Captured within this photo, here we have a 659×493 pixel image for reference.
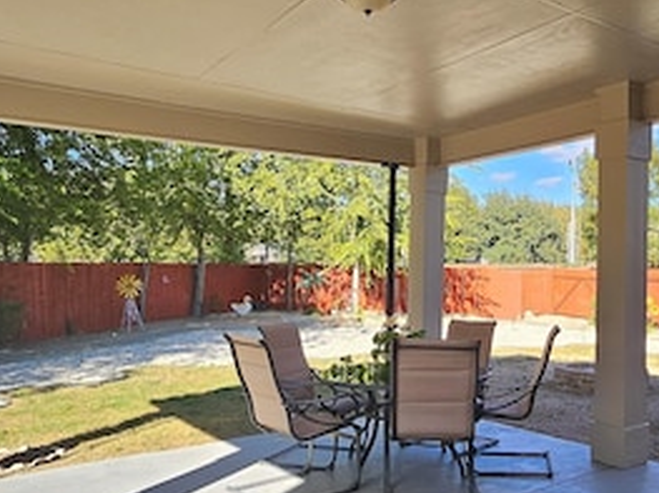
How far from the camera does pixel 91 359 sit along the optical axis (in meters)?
9.66

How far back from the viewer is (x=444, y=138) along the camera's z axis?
5.43m

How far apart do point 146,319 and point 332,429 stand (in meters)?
11.0

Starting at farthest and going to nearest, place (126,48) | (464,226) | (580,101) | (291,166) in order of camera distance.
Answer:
(464,226), (291,166), (580,101), (126,48)

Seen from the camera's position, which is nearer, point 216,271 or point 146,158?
point 146,158

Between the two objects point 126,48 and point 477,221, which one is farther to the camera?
point 477,221

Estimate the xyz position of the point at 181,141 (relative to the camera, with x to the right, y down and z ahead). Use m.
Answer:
(-0.96, -0.71, 4.73)

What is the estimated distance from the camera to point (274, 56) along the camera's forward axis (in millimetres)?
3418

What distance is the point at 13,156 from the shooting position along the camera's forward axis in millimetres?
9609

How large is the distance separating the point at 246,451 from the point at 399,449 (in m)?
0.99

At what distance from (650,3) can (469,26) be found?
2.44ft

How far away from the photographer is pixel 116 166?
11.1 meters

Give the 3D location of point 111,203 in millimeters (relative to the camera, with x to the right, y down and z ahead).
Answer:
(-3346, -667, 11251)

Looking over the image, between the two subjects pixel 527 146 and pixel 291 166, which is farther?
pixel 291 166

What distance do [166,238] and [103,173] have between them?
420 centimetres

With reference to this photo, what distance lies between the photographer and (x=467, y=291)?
1552 centimetres

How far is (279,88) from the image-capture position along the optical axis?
405 centimetres

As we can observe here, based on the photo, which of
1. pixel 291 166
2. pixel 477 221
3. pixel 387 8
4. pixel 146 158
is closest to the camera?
pixel 387 8

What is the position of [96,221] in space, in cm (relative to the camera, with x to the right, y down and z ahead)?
(-350, -38, 1102)

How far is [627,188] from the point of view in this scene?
12.0 feet

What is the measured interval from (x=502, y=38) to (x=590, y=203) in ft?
64.4

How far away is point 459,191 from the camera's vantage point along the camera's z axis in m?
18.6

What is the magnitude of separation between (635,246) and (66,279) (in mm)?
10484
